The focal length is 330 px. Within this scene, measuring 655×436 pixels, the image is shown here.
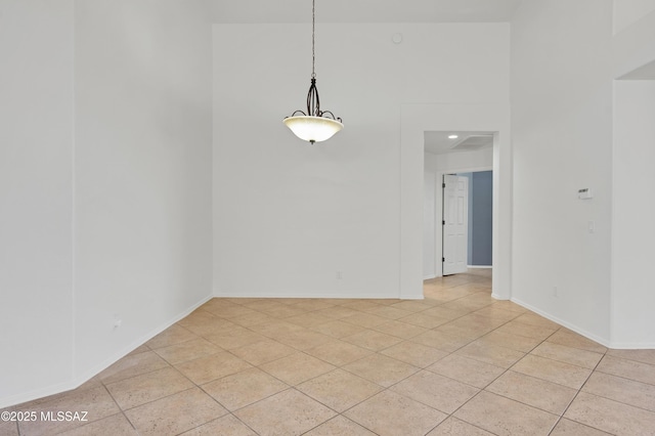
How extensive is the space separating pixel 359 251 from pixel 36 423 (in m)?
3.90

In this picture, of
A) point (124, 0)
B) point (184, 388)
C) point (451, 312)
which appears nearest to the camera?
point (184, 388)

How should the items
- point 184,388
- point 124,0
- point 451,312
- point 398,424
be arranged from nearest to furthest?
point 398,424 → point 184,388 → point 124,0 → point 451,312

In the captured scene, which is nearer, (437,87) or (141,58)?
(141,58)

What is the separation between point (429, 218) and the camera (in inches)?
275

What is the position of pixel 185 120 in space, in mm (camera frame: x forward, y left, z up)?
(4266, 1827, 1260)

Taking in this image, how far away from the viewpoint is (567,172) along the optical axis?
3779mm

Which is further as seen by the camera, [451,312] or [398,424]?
[451,312]

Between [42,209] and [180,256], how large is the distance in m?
1.89

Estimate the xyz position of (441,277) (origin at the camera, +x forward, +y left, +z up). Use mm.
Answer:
(7008, -2416, -1268)

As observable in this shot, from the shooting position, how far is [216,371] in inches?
106

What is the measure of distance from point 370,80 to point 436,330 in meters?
3.68

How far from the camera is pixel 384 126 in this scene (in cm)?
507

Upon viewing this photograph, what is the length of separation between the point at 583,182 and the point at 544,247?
99 centimetres

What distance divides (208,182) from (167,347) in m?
2.52

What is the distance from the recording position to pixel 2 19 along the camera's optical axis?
2156 mm

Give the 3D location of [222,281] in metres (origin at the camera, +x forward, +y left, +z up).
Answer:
(5.13, 1.63, -0.99)

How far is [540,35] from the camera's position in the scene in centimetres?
426

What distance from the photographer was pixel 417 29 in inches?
198

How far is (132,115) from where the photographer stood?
124 inches

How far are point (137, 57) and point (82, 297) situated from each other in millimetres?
2276

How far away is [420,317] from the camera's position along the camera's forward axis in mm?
4148

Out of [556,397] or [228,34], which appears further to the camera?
[228,34]
